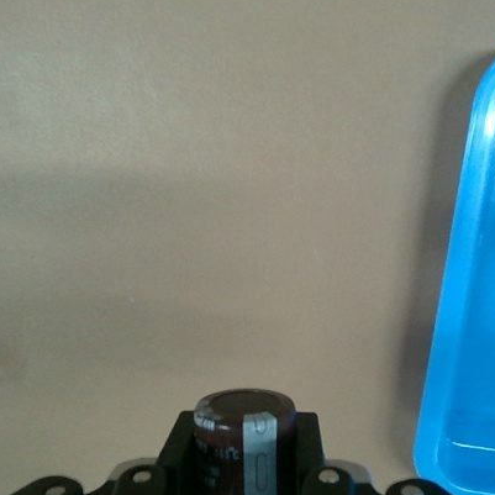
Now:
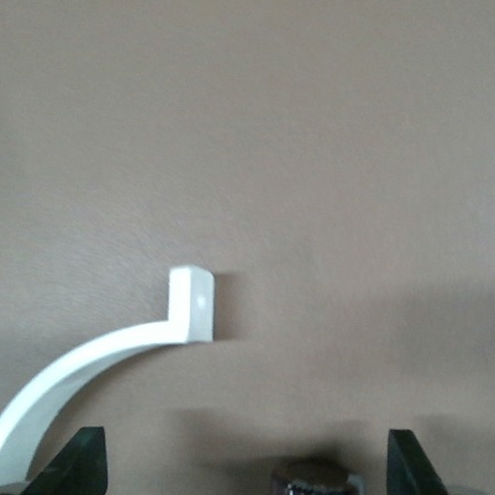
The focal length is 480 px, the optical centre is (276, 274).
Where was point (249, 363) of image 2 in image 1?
out of view
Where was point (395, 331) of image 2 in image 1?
[63, 148]
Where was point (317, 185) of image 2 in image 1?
[23, 50]
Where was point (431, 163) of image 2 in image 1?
[88, 46]
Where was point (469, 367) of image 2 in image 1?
[100, 174]
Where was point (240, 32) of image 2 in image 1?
out of view
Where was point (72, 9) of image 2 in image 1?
out of view
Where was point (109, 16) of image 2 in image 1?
out of view
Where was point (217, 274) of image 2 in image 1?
out of view
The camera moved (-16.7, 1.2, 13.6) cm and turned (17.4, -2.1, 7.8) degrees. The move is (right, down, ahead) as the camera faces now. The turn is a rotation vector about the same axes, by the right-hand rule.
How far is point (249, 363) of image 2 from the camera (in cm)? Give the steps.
Same point in image 1: out of view, so can't triangulate
Depth ≈ 17.8 cm
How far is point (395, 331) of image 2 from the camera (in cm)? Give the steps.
Same point in image 1: (63, 148)
Lens distortion: small
Without the rotation = (63, 148) rotated by (-17.4, 2.1, -7.8) degrees = (84, 324)
Shift in x = 84 - 395 = -311 px
Pixels from centre = 84 - 276 = -192 px
Depth = (focal length * move right - pixels from centre * move ahead) / shift = (480 * (-16.7) - (-192) * 13.6) / (-311) = (-8016 - (-2611.2)) / (-311) = -5404.8 / (-311) = 17.4 cm
